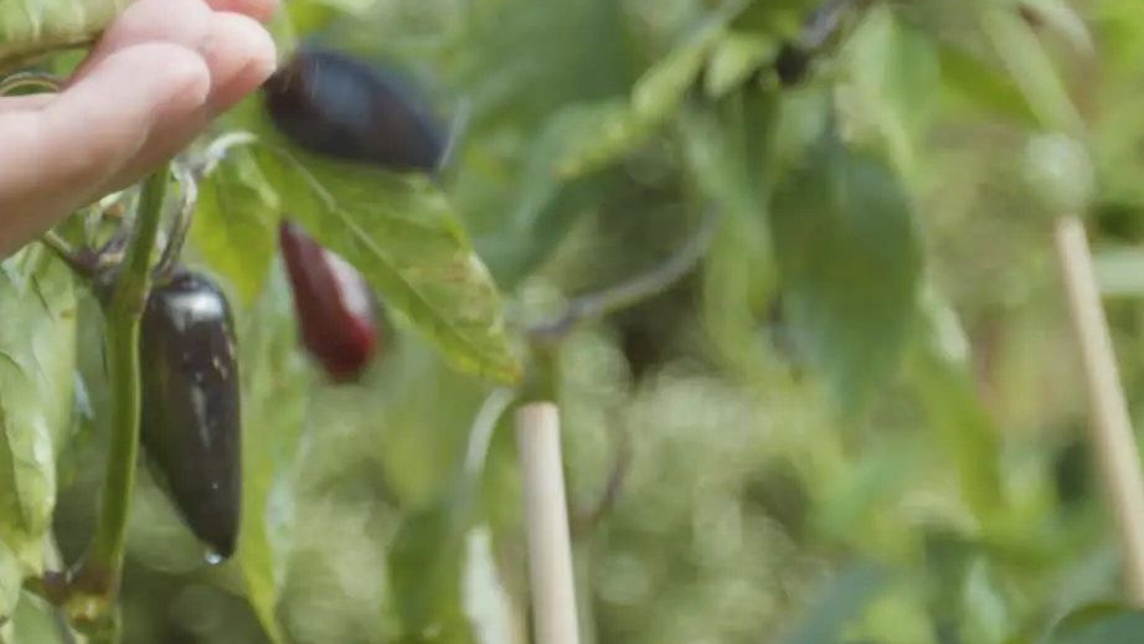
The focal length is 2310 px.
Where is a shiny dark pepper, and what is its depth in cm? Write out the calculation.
Position in the image: (195, 405)
Edges: (179, 268), (211, 557)
Apparent size = sqrt((211 - 179)^2 + (557 - 268)^2) = 291 px
True size ≈ 4.8 cm
Depth = focal length * true size / apparent size = 2310 * 4.8 / 291 = 38.1 cm
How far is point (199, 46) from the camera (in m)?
0.304
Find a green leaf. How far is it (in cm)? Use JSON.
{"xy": [271, 453], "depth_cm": 43.1}
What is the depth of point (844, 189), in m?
0.557
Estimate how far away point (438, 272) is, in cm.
38.4
